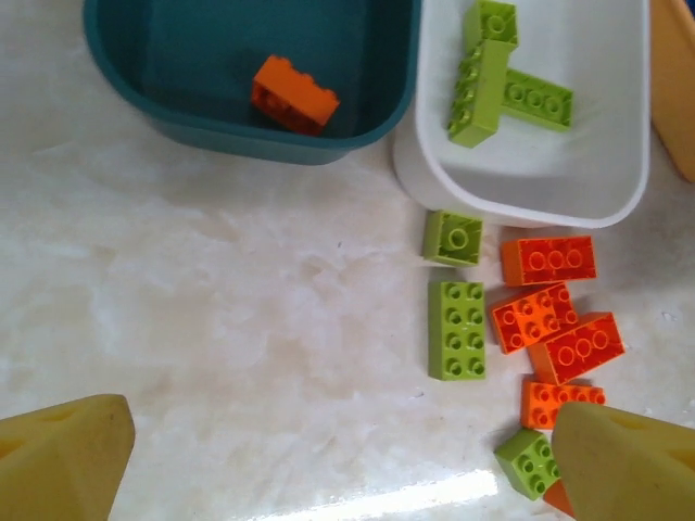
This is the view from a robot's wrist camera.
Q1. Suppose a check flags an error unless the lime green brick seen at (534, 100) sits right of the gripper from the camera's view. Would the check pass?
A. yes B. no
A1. A

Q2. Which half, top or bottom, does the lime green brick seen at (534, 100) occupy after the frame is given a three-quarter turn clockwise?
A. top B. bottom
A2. A

